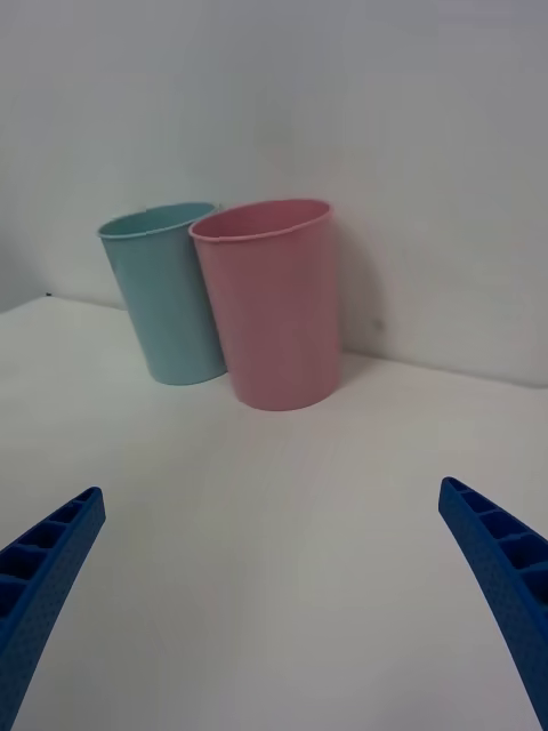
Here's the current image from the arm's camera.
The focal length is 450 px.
Operator: Where along the depth axis is the pink bin at (277, 310), counting from the camera, in cm?
Robot: 48.9 centimeters
Operator: Where along the depth axis is pixel (327, 650), counting from the camera, in cm?
Robot: 31.2 centimeters
Operator: Where along the depth axis is the light blue bin at (166, 298), counting from the camera, in cm?
Robot: 57.2 centimeters
Operator: Where along the depth axis is pixel (49, 66), counting from the camera, in cm?
Robot: 70.7 centimeters
Operator: Where along the depth axis is pixel (352, 123), counting from the camera, in cm?
Robot: 49.8 centimeters
Operator: Where along the depth axis is pixel (290, 537), counting from the camera, in cm?
Robot: 39.8 centimeters
Operator: How far back from pixel (486, 704) is pixel (163, 592) along the optical axis, in cm?
Robot: 9.9 centimeters
